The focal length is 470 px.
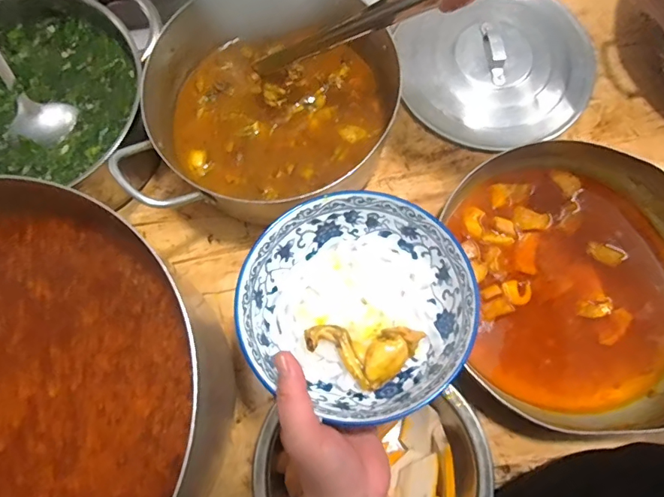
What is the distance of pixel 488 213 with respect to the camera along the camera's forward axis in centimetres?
52.4

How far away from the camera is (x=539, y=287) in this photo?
0.51 meters

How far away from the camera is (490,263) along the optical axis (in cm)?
50.9

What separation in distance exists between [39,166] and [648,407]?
2.195 feet

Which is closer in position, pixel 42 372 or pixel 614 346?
pixel 42 372

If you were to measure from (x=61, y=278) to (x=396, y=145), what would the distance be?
39.4 cm

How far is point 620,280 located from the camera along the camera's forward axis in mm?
506

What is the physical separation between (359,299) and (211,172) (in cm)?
24.4

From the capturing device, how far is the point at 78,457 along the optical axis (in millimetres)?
366

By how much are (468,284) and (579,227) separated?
257 millimetres

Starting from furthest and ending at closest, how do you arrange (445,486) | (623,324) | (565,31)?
(565,31) > (623,324) > (445,486)

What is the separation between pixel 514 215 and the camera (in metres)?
0.52

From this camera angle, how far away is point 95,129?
51.7 centimetres

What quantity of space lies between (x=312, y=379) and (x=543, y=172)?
366mm

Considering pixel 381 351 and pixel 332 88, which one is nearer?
pixel 381 351

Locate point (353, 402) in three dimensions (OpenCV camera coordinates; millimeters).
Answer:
(16, 115, 349)

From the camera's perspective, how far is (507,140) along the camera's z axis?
1.897ft

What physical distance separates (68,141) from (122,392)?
0.29 m

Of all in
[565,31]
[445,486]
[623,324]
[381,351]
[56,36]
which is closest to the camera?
[381,351]

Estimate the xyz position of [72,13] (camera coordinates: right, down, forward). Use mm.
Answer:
(-303, -274, 553)

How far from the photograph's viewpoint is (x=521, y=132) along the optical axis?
0.58m

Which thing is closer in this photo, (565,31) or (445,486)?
(445,486)

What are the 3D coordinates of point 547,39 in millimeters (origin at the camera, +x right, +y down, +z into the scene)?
(278, -269, 602)
